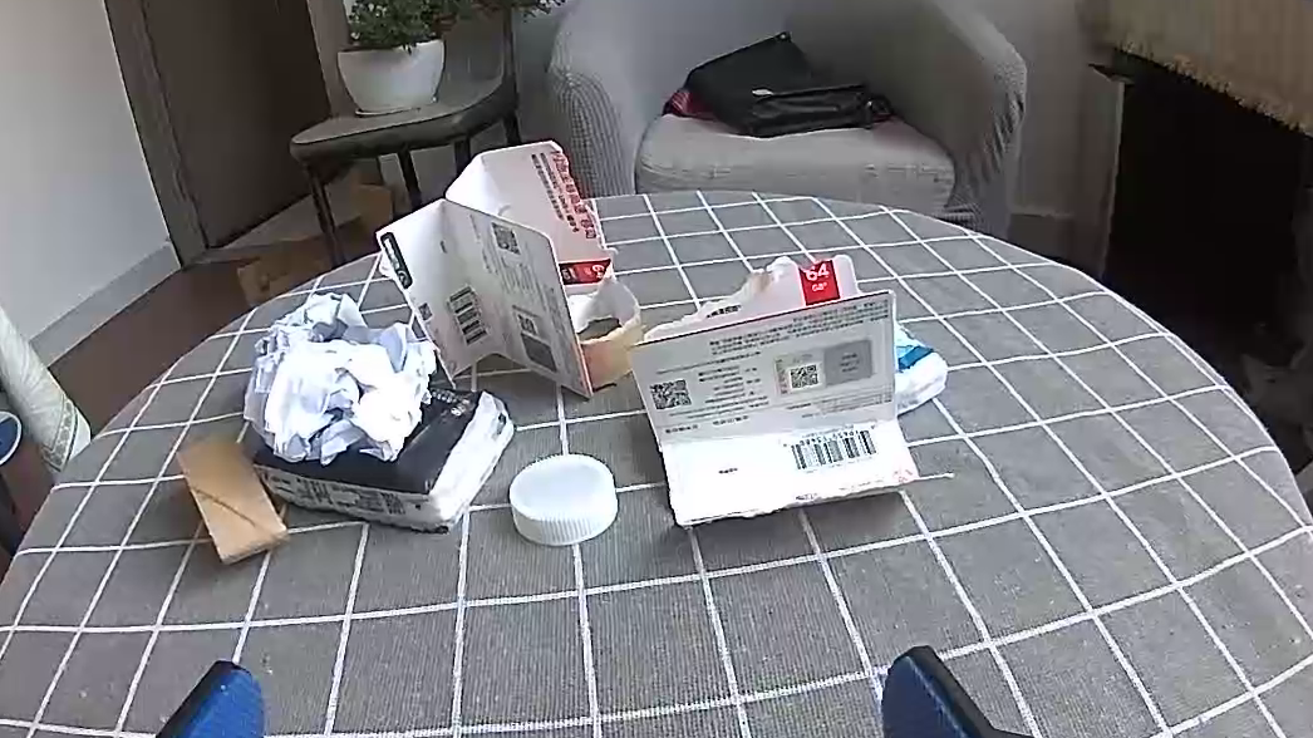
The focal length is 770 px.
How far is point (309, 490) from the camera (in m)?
0.23
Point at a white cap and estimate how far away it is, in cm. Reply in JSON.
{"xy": [564, 502], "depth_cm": 21.8}
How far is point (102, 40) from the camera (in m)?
1.82
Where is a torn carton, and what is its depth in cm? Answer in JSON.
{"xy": [775, 395], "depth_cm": 21.6}
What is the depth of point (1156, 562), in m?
0.17
